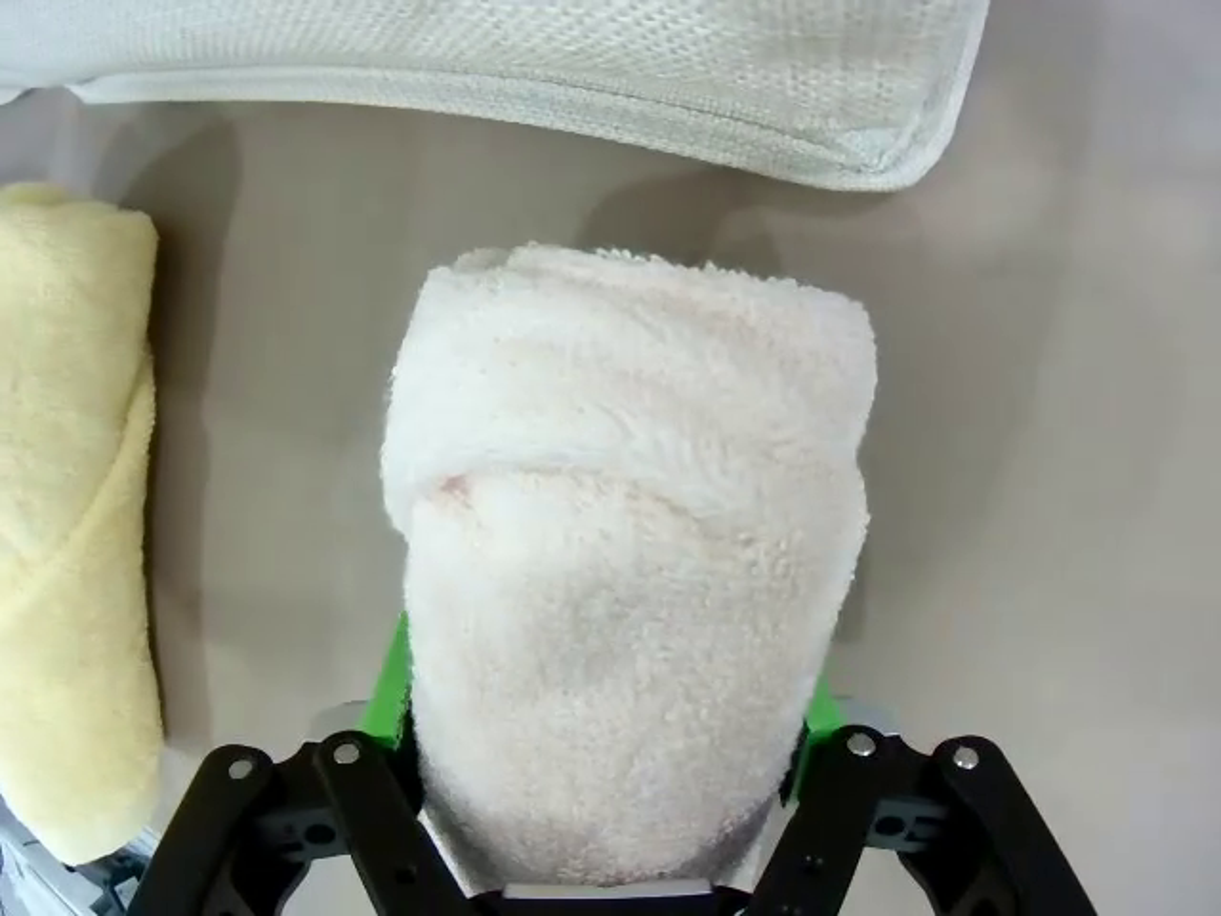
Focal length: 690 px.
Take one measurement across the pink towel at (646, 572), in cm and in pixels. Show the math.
True size ≈ 6.0 cm
Edges: (407, 560), (849, 584)
Size in pixels = √((849 - 407)² + (584 - 560)²) = 443 px
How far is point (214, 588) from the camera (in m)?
0.19
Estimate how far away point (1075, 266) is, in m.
0.12
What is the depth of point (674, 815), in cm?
8.9
